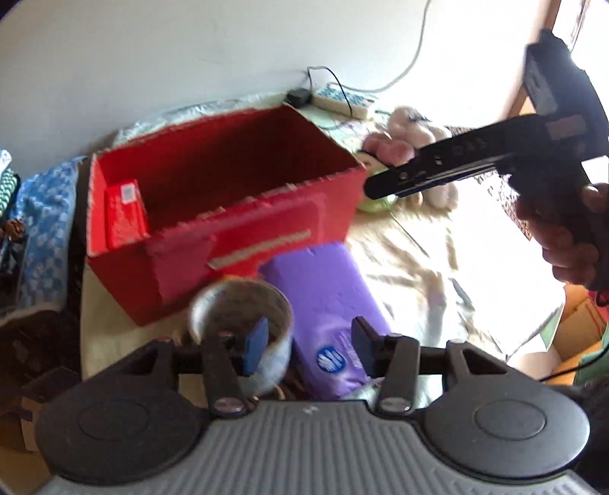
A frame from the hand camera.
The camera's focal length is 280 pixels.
* **camera depth of pixel [190, 176]:** 37.9 centimeters.
* **camera range to pixel [92, 340]:** 25.1 centimeters.
* **greater camera distance (pixel [231, 208], the cloth-covered desk at [438, 244]):** The cloth-covered desk at [438, 244].
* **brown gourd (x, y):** Can't see any brown gourd.
